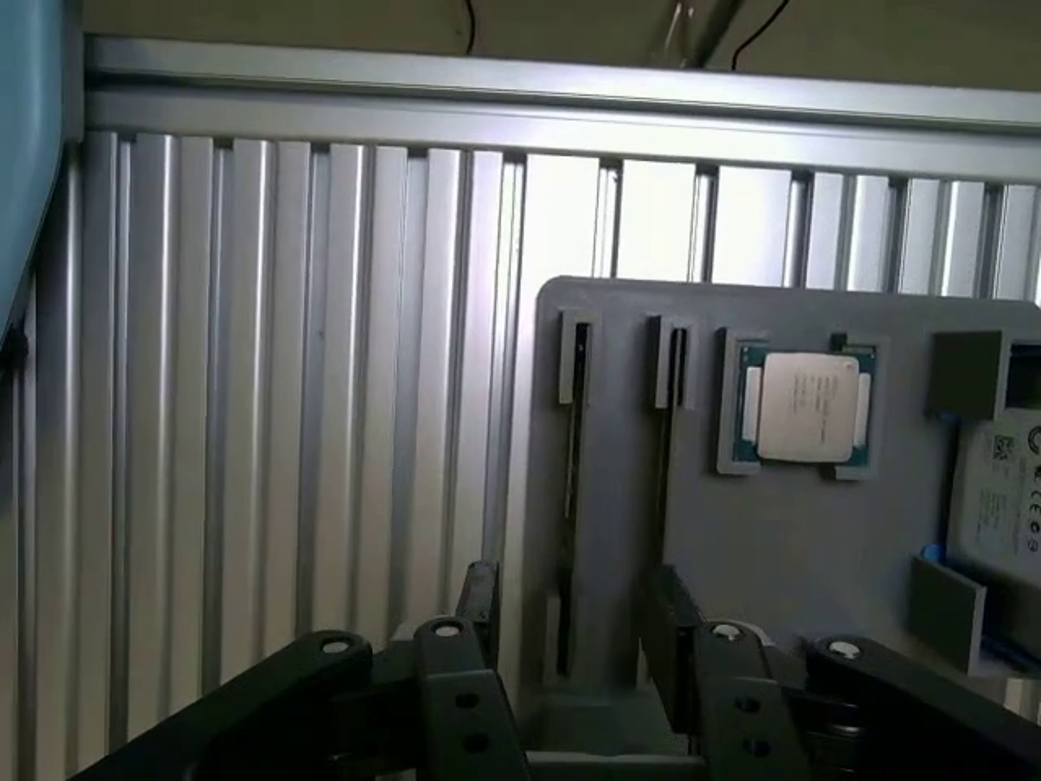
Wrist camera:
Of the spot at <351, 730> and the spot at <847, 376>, the spot at <351, 730> is higher.
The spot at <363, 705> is 18 centimeters above the table.
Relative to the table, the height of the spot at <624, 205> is 0 centimeters.
